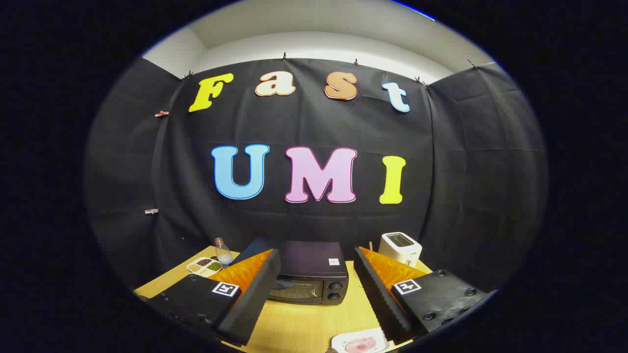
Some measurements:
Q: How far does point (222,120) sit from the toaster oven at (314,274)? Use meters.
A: About 0.972 meters
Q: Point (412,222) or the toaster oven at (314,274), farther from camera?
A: Point (412,222)
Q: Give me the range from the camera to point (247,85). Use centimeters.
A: About 76.5 centimeters
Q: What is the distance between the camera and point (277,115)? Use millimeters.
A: About 791 millimeters
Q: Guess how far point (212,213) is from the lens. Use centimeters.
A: About 75.0 centimeters
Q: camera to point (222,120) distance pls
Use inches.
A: About 29.8 inches
